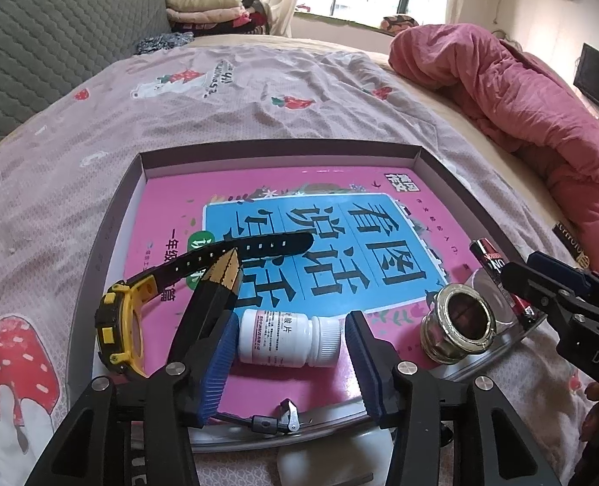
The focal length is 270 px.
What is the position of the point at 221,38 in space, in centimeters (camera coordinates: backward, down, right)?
(-108.6, -111.4, -41.7)

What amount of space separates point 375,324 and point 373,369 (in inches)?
2.92

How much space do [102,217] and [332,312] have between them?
0.20 metres

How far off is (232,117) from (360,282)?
28.3cm

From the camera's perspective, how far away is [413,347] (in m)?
0.14

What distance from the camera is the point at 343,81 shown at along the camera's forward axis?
0.55 meters

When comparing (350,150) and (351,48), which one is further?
(351,48)

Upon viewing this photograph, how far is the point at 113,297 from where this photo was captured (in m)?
0.10

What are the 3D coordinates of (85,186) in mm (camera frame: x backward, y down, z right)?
(-200, -58, -214)

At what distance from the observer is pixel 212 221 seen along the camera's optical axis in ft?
0.64

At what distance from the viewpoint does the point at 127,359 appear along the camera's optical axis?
0.282ft

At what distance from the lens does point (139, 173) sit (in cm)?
20.2

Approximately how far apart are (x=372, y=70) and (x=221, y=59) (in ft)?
1.27

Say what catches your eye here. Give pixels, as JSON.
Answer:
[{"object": "earbud case", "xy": [328, 480]}]

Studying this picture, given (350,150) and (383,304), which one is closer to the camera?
(383,304)

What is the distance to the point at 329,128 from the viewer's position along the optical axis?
0.34 m

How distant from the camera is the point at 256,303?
0.15 meters

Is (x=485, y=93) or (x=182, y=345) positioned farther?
(x=485, y=93)
